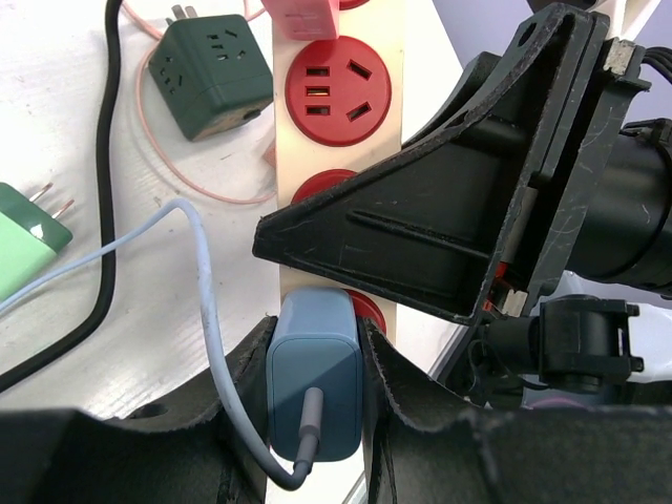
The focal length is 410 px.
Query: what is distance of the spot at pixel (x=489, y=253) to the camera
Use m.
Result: Looks like 0.129 m.
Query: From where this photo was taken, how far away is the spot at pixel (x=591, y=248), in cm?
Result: The spot at pixel (x=591, y=248) sits about 14.8 cm away.
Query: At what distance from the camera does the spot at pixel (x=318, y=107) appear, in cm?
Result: The depth is 14.4 cm.
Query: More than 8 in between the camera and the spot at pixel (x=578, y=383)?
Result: Yep.
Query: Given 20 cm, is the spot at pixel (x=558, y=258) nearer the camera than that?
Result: Yep.
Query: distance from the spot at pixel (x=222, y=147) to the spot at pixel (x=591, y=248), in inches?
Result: Roughly 9.8 in.
